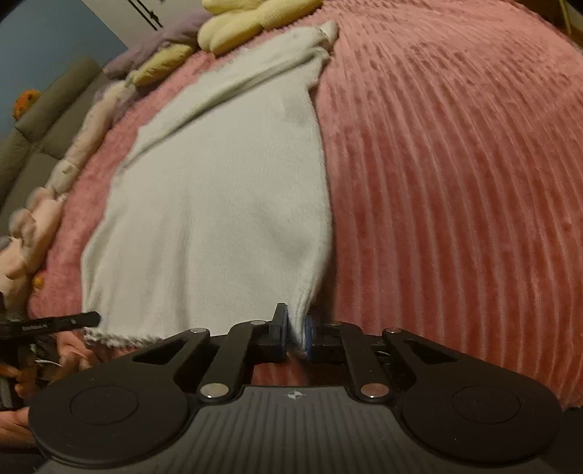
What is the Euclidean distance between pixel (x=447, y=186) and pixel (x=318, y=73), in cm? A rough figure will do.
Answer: 21 cm
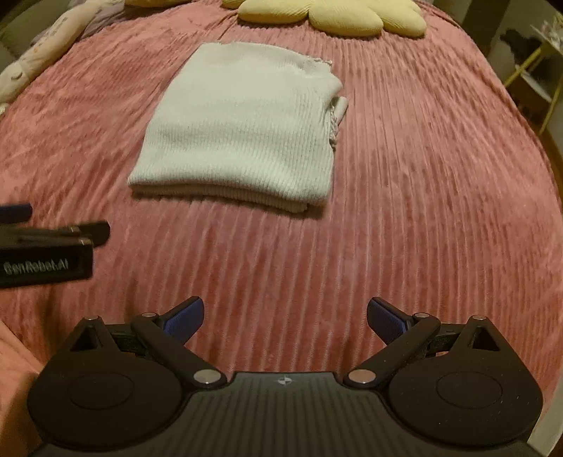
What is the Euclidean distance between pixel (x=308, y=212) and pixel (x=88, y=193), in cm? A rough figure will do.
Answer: 26 cm
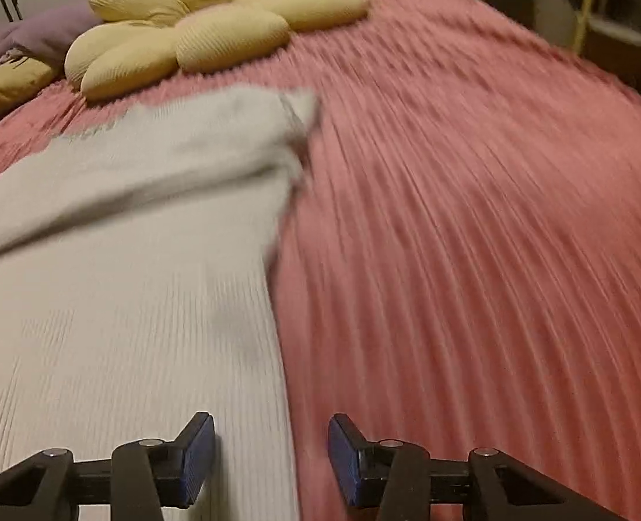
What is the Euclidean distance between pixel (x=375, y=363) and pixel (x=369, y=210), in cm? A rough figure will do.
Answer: 10 cm
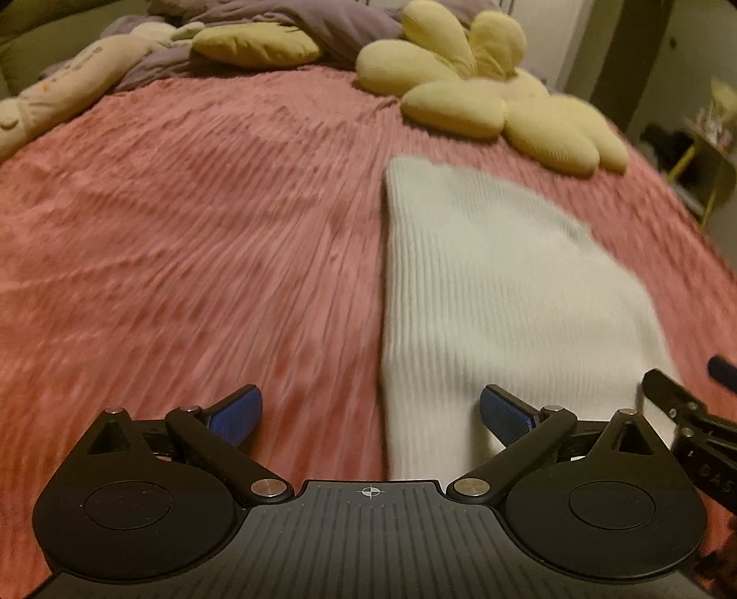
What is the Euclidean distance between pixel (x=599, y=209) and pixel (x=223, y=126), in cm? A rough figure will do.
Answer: 49 cm
